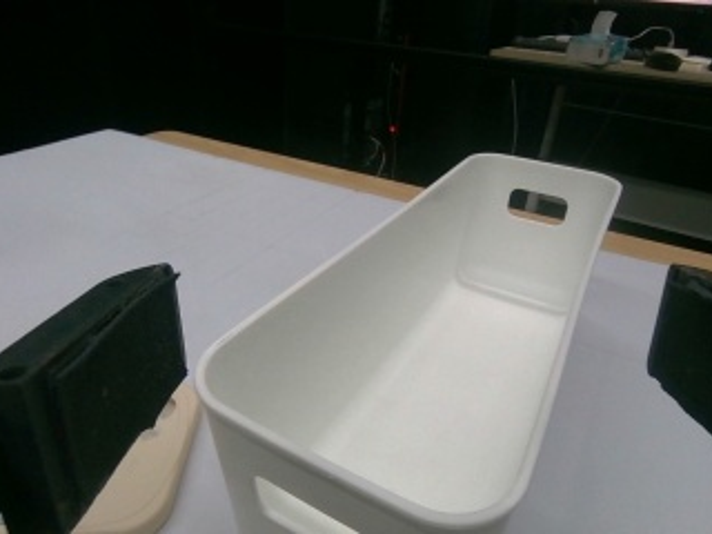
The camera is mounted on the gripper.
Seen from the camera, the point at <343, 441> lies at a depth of 23.5 centimeters.
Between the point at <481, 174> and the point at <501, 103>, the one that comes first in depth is the point at <481, 174>.
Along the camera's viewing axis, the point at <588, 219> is 31.8 centimeters out.
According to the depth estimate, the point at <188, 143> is 70.8 centimeters from the camera.
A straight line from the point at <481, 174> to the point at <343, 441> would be 20.4 centimeters long.
